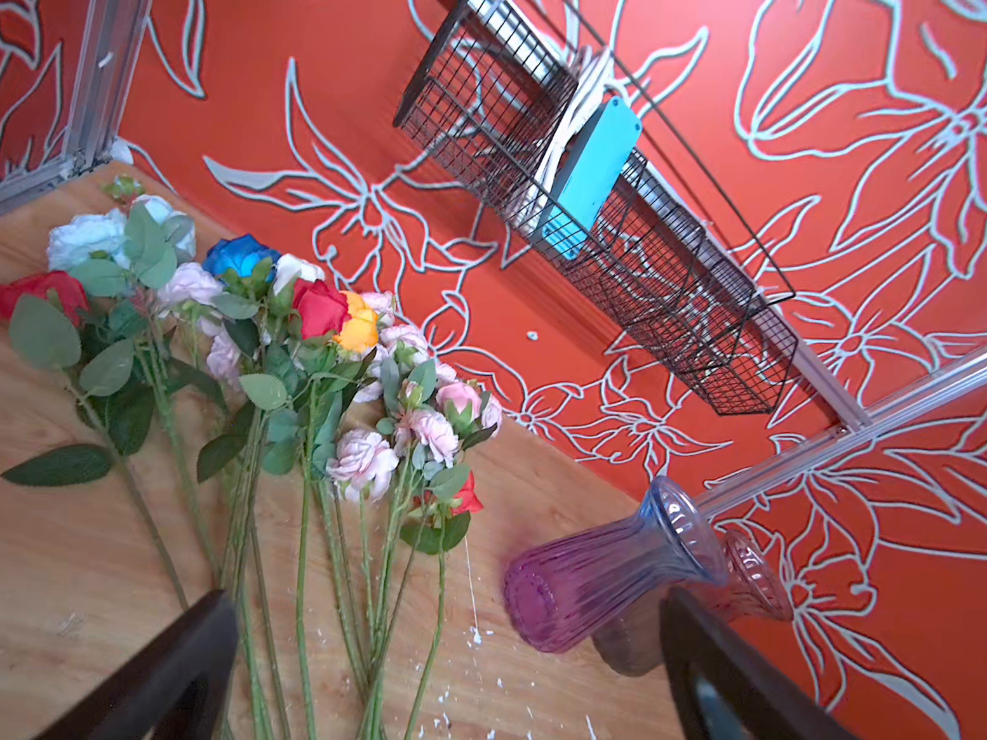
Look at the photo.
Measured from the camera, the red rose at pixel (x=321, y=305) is 39 cm away.
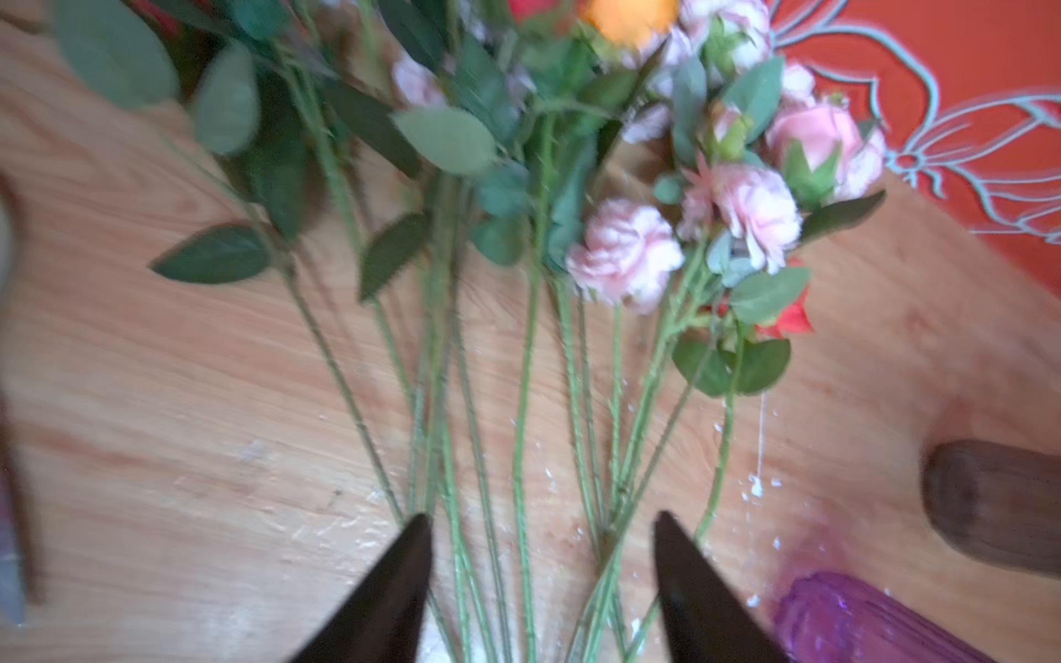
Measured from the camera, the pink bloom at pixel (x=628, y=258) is 22 cm away.
